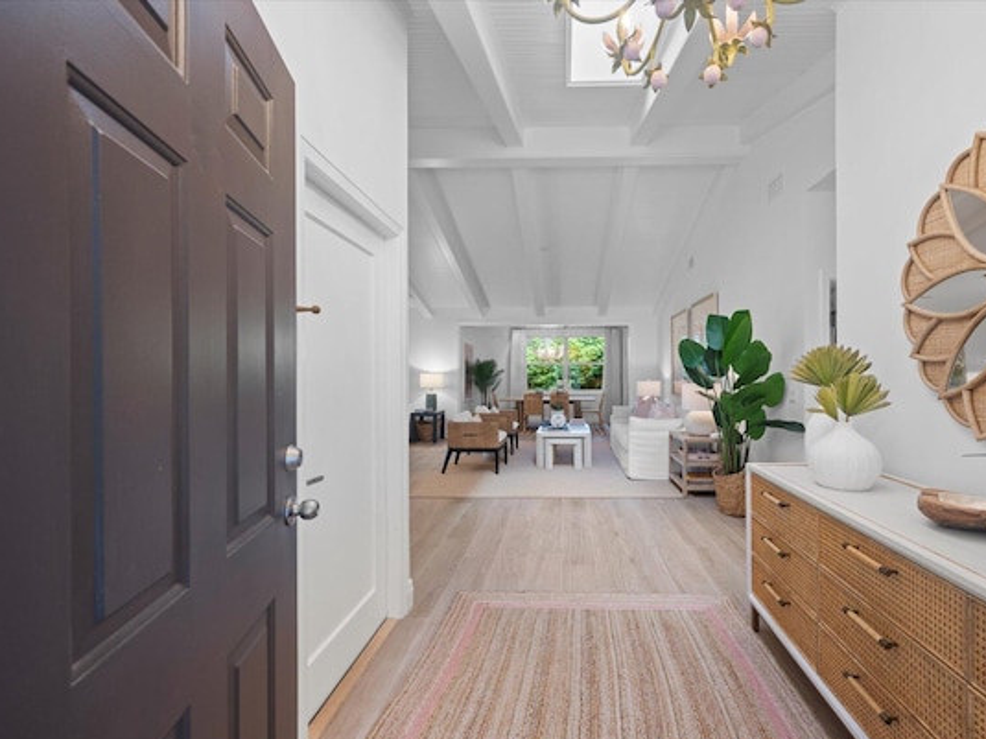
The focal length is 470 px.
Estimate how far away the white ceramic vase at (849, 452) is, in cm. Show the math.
Opposite edges: (807, 456), (880, 456)
True size ≈ 25.8 cm
Size in pixels = 880 − 807 = 73 px
Distance = focal length × true size / size in pixels = 470 × 25.8 / 73 = 166.1 cm
